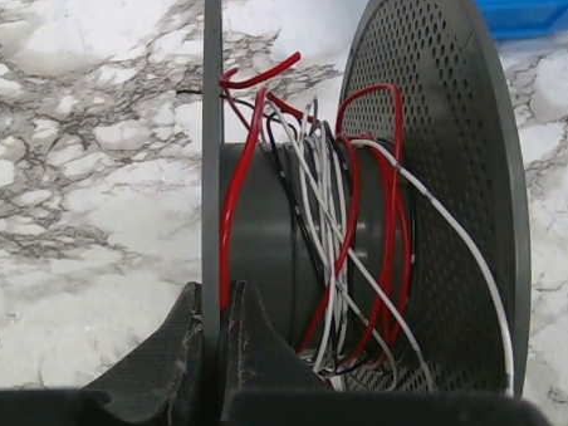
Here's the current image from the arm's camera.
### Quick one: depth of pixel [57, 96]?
15.3 in

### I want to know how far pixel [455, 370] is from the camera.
5.5 in

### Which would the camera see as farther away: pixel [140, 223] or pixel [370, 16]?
Pixel [140, 223]

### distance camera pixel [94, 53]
15.7 in

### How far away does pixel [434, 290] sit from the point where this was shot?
6.0 in

